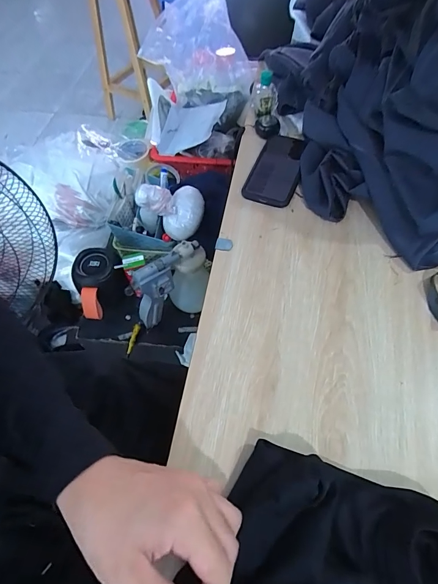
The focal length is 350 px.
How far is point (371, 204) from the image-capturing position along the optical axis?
514 mm

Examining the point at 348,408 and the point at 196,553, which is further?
the point at 348,408

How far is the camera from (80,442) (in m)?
0.383

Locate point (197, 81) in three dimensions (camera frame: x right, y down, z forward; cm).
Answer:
(-6.5, -62.6, 103.4)

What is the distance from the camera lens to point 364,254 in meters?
0.489

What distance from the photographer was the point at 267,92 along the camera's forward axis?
590 millimetres

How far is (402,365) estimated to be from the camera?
15.76 inches

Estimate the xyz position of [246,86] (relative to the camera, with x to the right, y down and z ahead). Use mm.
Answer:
(79, -601, 1013)

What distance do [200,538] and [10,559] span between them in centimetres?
23.9

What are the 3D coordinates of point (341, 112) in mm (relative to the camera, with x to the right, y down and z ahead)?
(192, -281, 545)

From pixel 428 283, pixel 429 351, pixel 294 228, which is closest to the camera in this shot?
pixel 429 351

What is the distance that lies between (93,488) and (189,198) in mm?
616

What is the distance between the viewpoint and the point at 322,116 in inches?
22.17

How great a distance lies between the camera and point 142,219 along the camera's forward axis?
843 mm

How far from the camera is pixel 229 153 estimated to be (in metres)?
0.901

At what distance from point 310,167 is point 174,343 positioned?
48.2cm

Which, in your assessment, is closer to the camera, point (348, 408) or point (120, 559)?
point (120, 559)

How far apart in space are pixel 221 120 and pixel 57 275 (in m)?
0.829

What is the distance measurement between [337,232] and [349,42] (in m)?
0.281

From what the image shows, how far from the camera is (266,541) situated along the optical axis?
28.7 cm

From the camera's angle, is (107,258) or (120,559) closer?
(120,559)

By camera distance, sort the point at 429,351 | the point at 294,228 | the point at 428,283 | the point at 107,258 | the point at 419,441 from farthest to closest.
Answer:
the point at 107,258, the point at 294,228, the point at 428,283, the point at 429,351, the point at 419,441

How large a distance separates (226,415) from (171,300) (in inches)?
18.82
